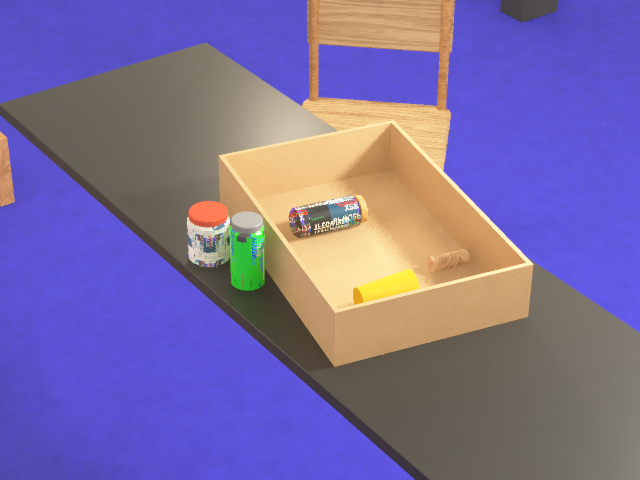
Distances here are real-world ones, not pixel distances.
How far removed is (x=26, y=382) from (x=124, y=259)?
0.633 meters

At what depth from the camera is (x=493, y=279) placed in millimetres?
2806

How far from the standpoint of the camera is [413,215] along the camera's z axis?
3186mm

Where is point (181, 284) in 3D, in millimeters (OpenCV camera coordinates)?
(-411, 132, 4533)

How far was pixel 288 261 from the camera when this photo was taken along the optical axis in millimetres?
2876

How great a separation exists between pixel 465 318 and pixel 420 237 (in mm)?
330

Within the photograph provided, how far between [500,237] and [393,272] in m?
0.233

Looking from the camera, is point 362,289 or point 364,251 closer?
point 362,289

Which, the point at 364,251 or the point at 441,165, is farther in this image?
the point at 441,165

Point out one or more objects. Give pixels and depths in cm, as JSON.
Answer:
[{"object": "cylinder", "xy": [448, 260], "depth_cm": 300.1}]

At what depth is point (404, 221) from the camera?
316.6cm

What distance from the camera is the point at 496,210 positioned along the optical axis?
4895 millimetres

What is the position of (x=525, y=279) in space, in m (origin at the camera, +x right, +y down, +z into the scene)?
(0.382, 0.073, 2.839)

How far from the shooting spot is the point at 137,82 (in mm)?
3686

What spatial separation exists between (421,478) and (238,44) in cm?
358.3

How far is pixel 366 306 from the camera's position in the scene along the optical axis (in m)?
2.716

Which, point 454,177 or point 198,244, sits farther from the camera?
point 454,177

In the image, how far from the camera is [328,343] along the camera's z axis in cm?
276.2
